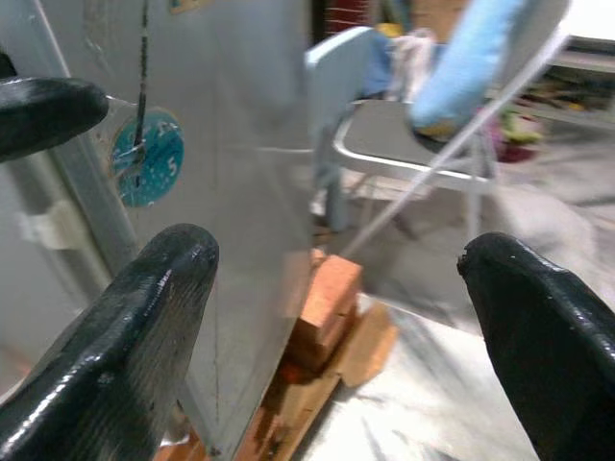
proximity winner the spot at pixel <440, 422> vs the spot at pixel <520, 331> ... the spot at pixel <520, 331>
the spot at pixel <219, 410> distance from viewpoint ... 522 millimetres
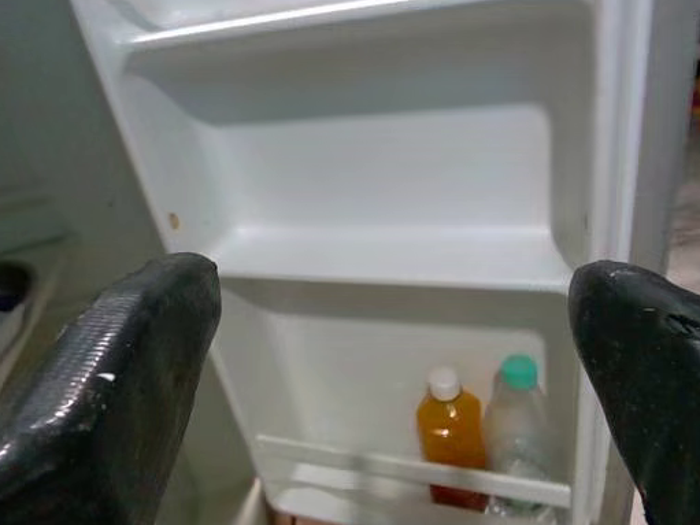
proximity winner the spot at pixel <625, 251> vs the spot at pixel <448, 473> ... the spot at pixel <625, 251>
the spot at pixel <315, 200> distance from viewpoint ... 500 millimetres
